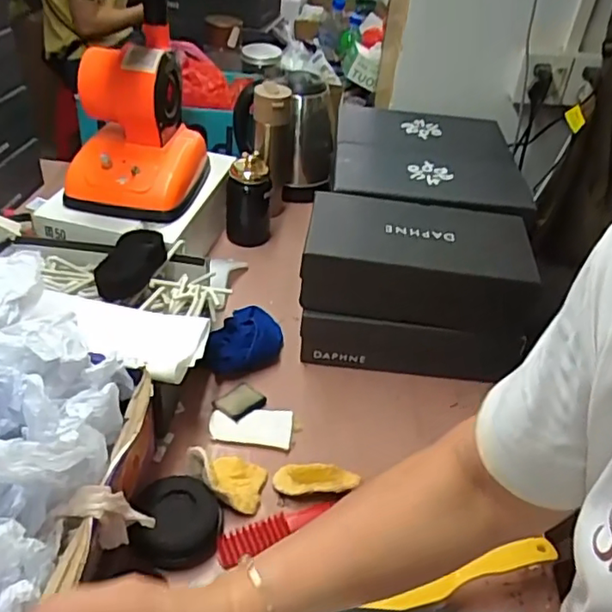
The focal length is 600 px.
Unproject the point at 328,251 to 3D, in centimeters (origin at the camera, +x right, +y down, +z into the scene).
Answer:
(2.8, -6.7, 74.1)

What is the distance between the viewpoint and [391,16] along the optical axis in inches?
54.71

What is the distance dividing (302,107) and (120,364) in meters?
0.703

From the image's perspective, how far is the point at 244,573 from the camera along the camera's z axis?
41.4 cm

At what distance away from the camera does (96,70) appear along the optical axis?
33.45 inches

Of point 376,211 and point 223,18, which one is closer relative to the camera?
point 376,211

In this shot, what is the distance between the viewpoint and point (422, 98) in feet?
3.676

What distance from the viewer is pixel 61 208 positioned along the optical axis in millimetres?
887

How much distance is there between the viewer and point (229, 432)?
74.6 cm

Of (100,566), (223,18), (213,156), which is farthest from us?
(223,18)

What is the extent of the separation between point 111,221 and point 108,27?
1.320 metres

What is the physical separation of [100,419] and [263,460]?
0.232 m

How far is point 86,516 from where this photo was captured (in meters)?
0.501

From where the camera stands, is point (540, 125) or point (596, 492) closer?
point (596, 492)

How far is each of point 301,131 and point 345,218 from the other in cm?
44.1

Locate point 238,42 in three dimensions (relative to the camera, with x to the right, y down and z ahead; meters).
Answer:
(-0.166, -0.650, 1.479)

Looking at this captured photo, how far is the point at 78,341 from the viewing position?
0.590 metres

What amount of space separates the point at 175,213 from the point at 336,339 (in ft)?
1.022

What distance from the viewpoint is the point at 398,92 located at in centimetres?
110.6

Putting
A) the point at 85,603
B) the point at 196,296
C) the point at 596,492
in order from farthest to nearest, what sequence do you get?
the point at 196,296
the point at 85,603
the point at 596,492

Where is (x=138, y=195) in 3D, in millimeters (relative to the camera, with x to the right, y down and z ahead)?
(-250, -165, 897)

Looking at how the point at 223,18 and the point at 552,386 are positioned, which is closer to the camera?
the point at 552,386

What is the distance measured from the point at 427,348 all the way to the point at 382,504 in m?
0.413
